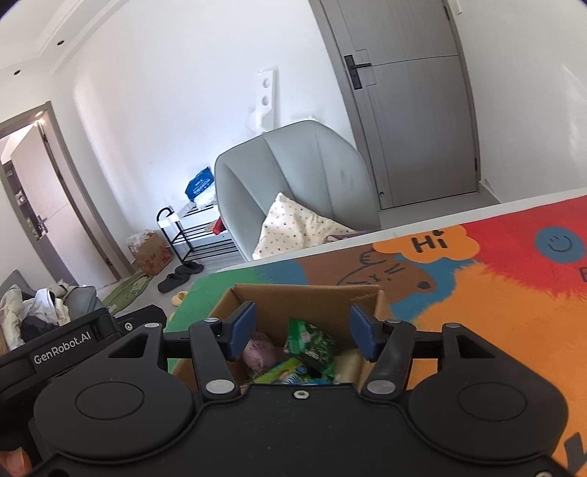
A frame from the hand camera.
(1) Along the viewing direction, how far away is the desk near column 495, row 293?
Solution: Depth: 25.7 cm.
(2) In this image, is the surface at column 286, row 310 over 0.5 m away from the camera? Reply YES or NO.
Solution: NO
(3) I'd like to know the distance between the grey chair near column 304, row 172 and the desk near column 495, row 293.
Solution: 67.1 cm
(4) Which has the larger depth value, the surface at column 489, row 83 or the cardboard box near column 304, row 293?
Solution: The surface at column 489, row 83 is deeper.
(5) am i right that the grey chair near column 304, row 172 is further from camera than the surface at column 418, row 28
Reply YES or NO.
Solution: NO
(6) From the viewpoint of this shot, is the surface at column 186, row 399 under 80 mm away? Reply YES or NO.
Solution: YES
